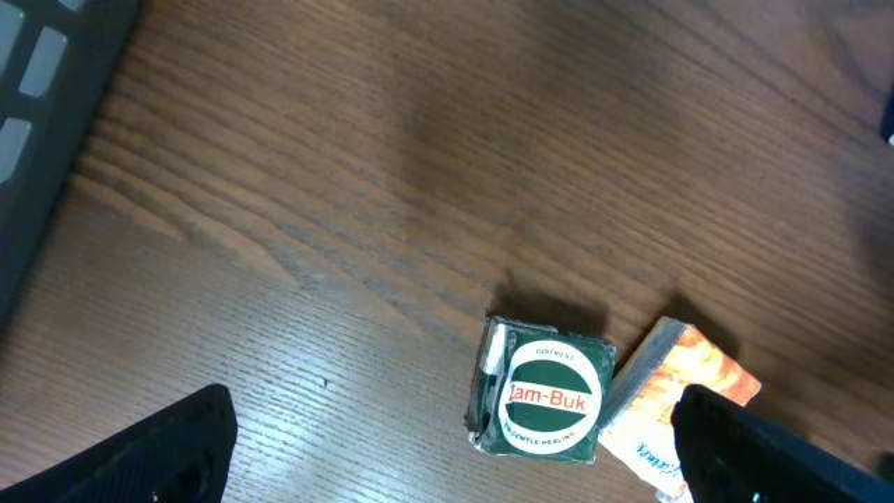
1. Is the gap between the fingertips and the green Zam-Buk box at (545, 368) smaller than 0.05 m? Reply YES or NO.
NO
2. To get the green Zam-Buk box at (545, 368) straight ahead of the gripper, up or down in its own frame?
down
